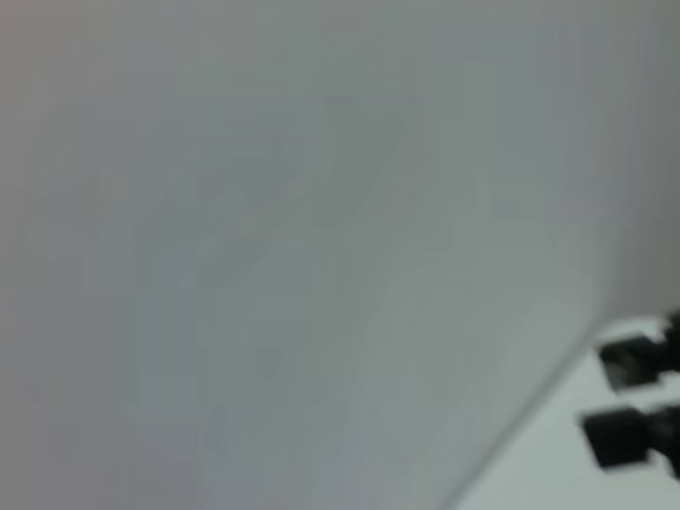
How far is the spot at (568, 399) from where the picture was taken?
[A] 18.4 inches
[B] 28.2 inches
B

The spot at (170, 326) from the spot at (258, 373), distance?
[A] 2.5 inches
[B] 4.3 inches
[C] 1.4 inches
A

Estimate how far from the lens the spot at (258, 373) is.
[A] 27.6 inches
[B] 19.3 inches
B

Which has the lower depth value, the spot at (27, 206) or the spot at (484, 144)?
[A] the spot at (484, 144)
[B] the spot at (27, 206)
B

